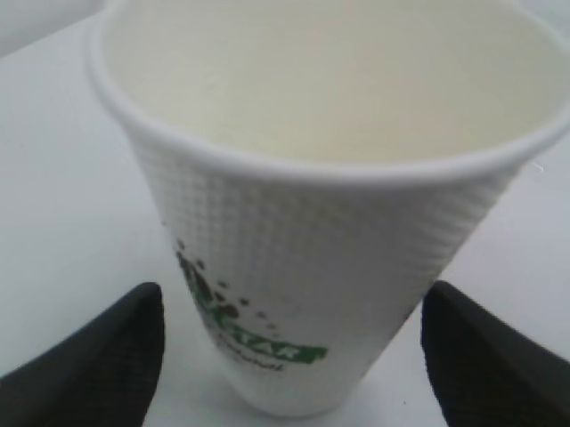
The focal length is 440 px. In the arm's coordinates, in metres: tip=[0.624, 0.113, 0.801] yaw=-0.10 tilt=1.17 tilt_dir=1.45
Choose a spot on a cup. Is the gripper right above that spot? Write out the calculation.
Cup: pixel (329, 214)
Where the gripper would land: (285, 382)
Offset right in the image ≈ 0.002 m
Offset up in the image ≈ -0.017 m (as if seen from straight overhead; perspective puts the point's pixel above the landing spot)
Image right, in the arm's axes = (cos(yaw), sin(yaw)) = (cos(-0.10), sin(-0.10)) = (0.995, -0.100)
Image up, in the arm's axes = (-sin(yaw), cos(yaw)) = (0.100, 0.995)
Move = offset right × image right + offset up × image up = 0.002 × (0.995, -0.100) + (-0.017) × (0.100, 0.995) = (0.000, -0.017) m
Target = tip + move = (0.624, 0.113) + (0.000, -0.017) = (0.624, 0.096) m
Length of the move = √(0.000² + (-0.017)²) = 0.017 m
Lined up (within 0.02 m)? 0.017 < 0.02, so yes
